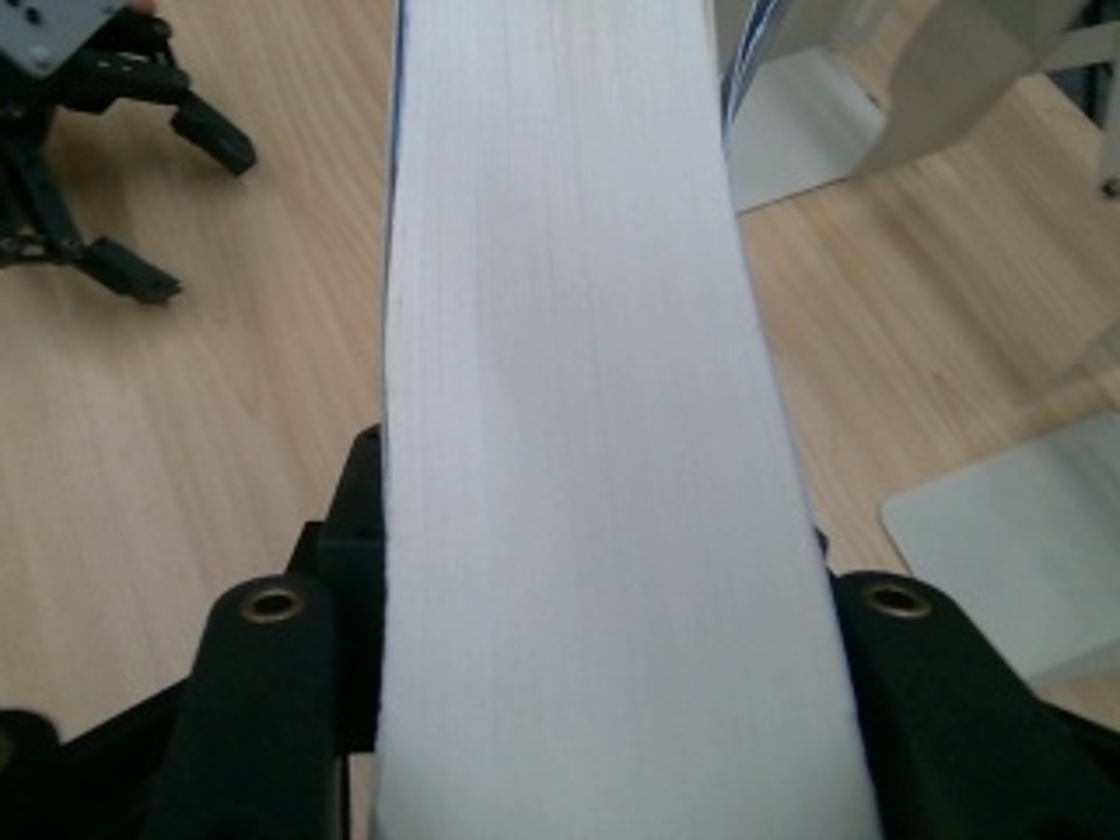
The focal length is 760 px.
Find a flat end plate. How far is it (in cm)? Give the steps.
Pixel: (1062, 526)
Endpoints: (1018, 449), (1108, 669)
Apparent size = sqrt((1108 - 1018)^2 + (669 - 449)^2) = 238 px
Actual size ≈ 9.3 cm
Distance from the camera = focal length * actual size / apparent size = 760 * 9.3 / 238 = 29.7 cm
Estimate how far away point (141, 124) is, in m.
0.389
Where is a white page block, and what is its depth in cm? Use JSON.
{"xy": [572, 316], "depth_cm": 8.0}
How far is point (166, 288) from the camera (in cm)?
32.7
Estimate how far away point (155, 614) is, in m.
0.294
